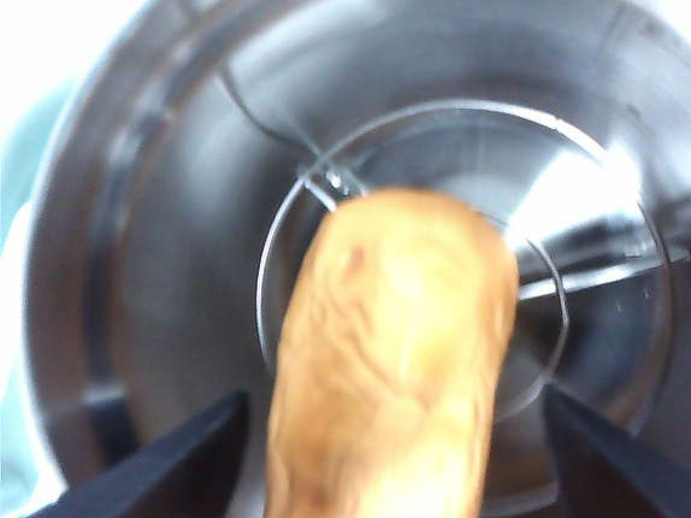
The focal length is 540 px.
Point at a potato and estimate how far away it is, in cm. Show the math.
Pixel: (400, 321)
Edges: (279, 368), (492, 404)
Apparent size = √((492 - 279)² + (404 - 368)²) = 216 px
Real size ≈ 4.1 cm
Depth = focal length · real size / apparent size = 540 · 4.1 / 216 = 10.2 cm
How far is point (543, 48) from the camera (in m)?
0.13
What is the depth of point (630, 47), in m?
0.12
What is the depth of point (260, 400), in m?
0.15
